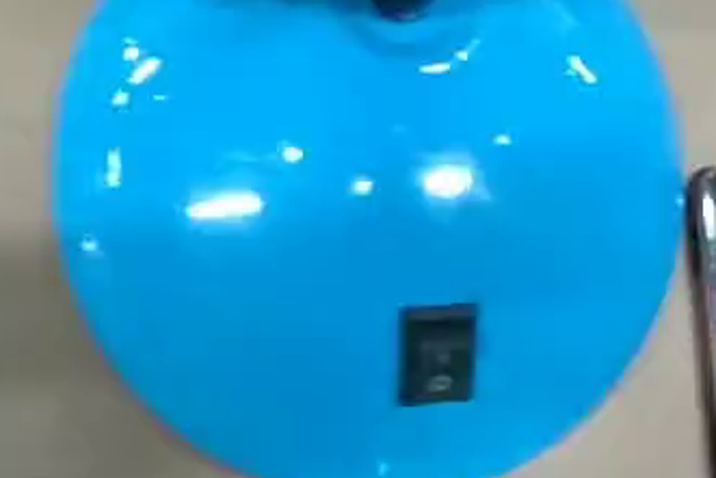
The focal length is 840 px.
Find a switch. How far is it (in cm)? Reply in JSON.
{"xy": [435, 355], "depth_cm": 15.7}
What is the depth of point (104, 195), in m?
0.171
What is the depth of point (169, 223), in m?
0.172
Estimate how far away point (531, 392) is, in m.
0.185
